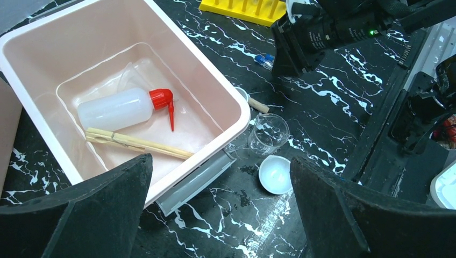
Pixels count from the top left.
how far in front of the tool tip is the wooden stick located at (100, 136), along the approach
Give it in inches.
Answer: 5.4 inches
gripper to the wooden stick located at (100, 136): go left or go right?
Answer: left
In the direction the fingers point, how far is the squeeze bottle located at (109, 113) ahead of the jaws? Give it in inches.
Answer: 6.9 inches
Camera view: the squeeze bottle located at (109, 113) left or right of the gripper?
Answer: left
